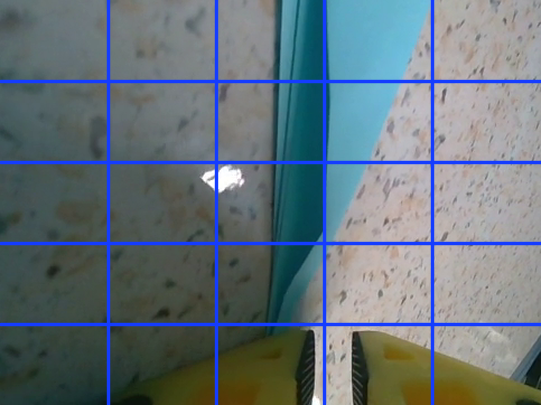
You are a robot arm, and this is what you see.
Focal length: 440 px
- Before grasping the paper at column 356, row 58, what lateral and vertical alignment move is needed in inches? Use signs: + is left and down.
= -0.1, -2.3
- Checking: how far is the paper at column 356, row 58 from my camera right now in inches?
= 3.0
